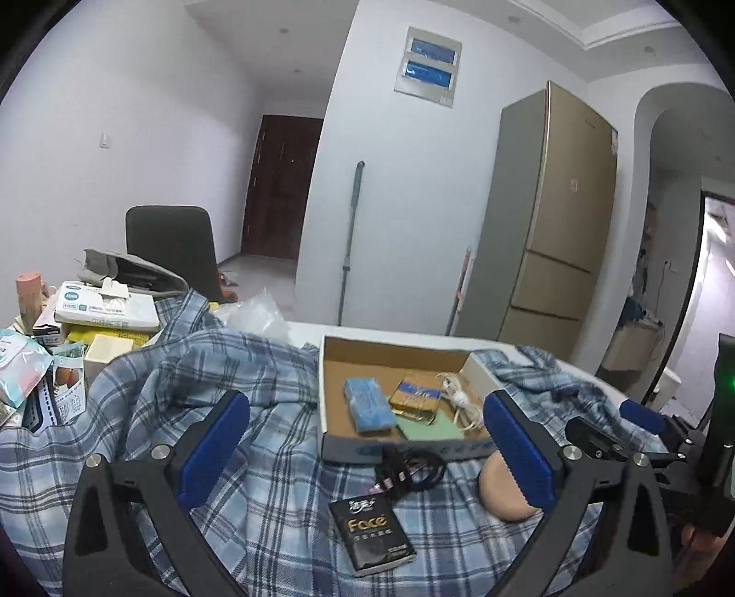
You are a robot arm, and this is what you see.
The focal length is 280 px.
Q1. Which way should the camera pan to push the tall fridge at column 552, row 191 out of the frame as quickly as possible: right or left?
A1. Left

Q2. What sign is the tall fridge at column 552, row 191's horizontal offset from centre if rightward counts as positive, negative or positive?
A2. Positive

